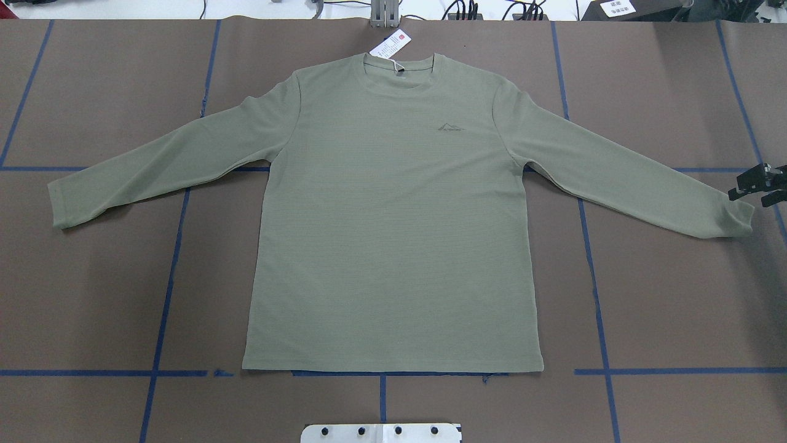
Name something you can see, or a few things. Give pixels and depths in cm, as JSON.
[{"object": "olive green long-sleeve shirt", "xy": [393, 234], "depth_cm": 85.0}, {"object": "white paper hang tag", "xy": [395, 41], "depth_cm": 101.9}, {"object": "aluminium frame post", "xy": [384, 13], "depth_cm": 99.0}, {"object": "black labelled box", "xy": [596, 10], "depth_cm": 111.2}]
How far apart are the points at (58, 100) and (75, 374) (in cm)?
59.3
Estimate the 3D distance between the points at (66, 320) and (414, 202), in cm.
68.2
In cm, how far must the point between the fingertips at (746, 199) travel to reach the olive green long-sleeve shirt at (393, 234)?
70.8
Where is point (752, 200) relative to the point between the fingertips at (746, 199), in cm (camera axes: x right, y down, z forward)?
2.4, 0.0, 1.5
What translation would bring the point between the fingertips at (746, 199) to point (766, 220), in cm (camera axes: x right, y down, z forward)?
4.5, 4.2, 0.6
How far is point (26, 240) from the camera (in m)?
0.829
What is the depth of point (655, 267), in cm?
82.7
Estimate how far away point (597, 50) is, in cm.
101.8
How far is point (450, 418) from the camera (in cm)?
73.5
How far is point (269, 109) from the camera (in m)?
0.941
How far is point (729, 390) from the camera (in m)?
0.758
